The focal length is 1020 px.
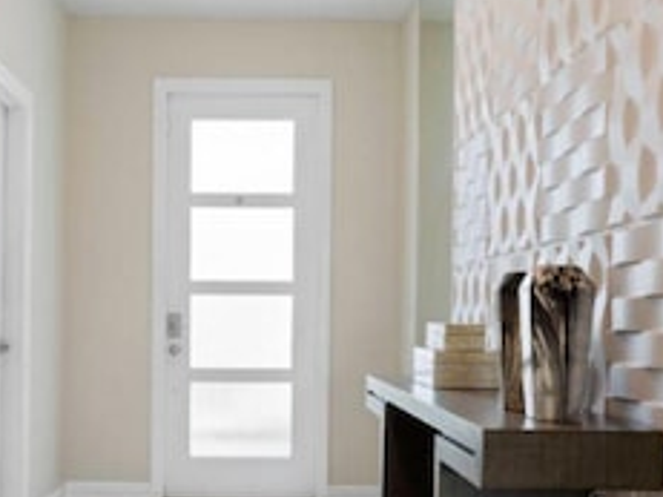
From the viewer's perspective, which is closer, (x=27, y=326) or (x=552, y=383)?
(x=552, y=383)

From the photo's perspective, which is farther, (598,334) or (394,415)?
(394,415)

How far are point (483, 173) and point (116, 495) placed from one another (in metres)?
2.88

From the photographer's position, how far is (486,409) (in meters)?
2.37

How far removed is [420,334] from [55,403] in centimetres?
192

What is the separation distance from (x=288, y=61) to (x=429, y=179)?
4.13ft

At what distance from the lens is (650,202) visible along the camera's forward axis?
210cm

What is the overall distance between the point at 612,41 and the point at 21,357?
2.99m

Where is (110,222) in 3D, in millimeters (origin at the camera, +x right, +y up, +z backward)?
(-1185, 131, -5411)

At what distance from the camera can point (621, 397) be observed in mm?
2211

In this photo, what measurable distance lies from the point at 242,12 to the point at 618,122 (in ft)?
11.4

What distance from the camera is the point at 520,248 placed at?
308 cm

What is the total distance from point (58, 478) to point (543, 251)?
3.27 m

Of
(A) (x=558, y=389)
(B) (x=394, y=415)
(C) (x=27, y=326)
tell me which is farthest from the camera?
(C) (x=27, y=326)

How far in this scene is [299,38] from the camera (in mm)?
5564

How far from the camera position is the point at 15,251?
14.5 ft

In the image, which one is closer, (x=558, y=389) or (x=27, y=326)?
(x=558, y=389)

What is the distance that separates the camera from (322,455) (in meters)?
5.41

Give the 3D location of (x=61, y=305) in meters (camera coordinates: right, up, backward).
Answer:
(-1.42, -0.31, -5.28)

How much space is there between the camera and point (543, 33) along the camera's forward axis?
9.57 feet

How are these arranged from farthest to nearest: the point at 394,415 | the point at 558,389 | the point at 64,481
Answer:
1. the point at 64,481
2. the point at 394,415
3. the point at 558,389

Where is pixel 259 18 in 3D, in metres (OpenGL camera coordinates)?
(-0.39, 1.21, -5.54)

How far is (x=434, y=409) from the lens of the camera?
2.38 metres
